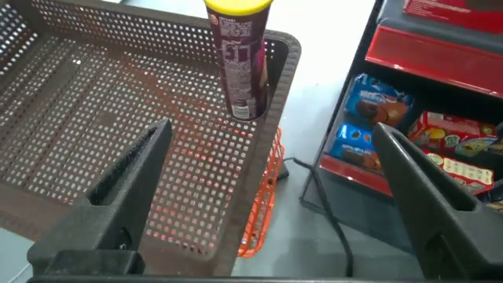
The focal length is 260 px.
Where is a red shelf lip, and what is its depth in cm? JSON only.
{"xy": [451, 63], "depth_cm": 28.5}
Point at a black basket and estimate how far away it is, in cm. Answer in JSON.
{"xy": [108, 67], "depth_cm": 47.0}
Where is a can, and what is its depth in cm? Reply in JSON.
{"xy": [238, 16], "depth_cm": 21.1}
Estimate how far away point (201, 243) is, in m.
0.34
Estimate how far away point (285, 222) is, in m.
1.13
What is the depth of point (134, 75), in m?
0.46
